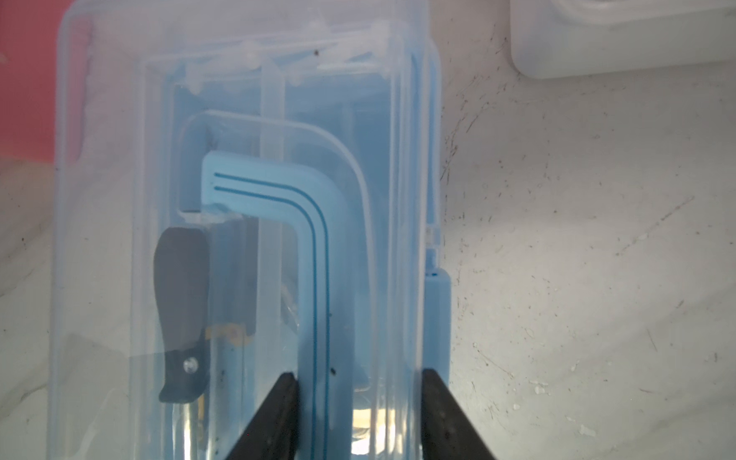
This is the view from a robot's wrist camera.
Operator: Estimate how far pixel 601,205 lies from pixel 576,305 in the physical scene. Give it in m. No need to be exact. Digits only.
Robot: 0.06
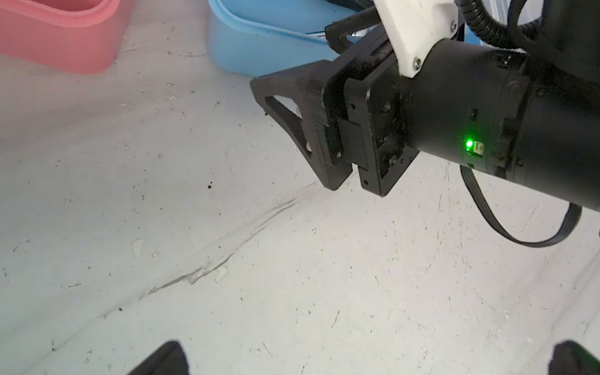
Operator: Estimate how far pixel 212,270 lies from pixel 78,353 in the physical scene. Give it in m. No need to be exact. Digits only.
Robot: 0.08
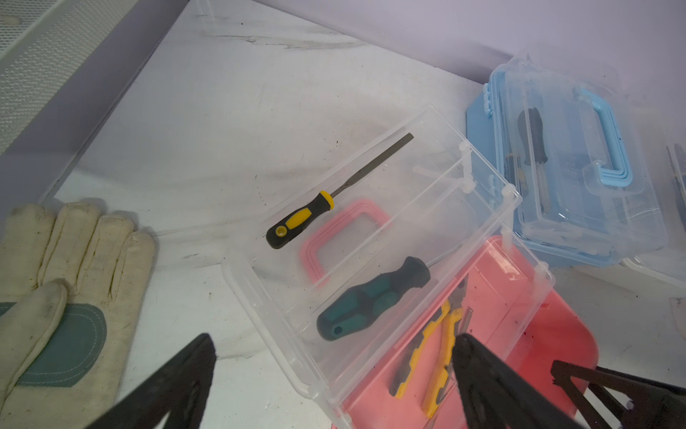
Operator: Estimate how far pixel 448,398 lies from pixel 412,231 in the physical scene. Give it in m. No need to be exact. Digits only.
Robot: 0.19
